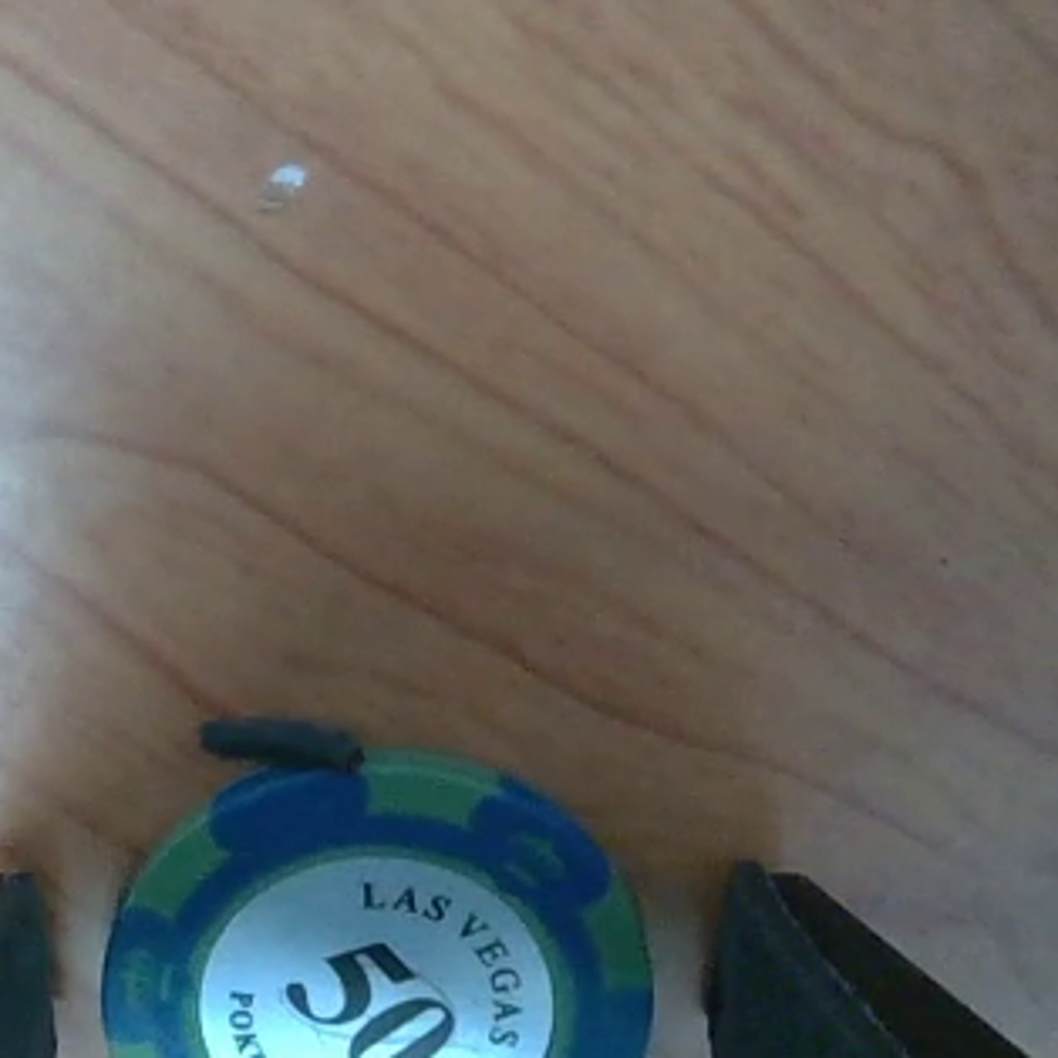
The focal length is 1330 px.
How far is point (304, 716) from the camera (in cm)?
9.2
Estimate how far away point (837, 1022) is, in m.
0.071
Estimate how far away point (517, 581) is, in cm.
8.9
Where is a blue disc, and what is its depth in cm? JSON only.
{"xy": [382, 985], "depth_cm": 9.5}
